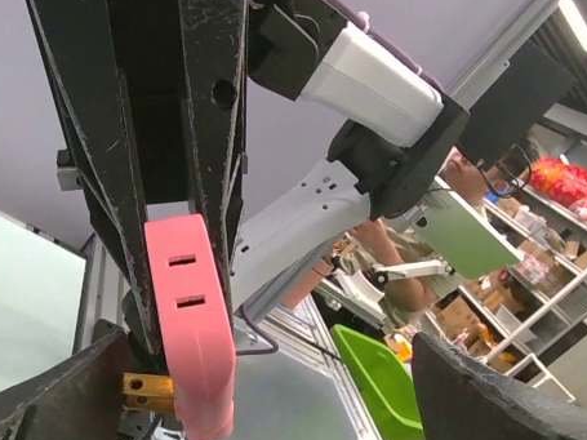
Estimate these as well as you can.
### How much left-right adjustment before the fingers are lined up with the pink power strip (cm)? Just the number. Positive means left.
1.7

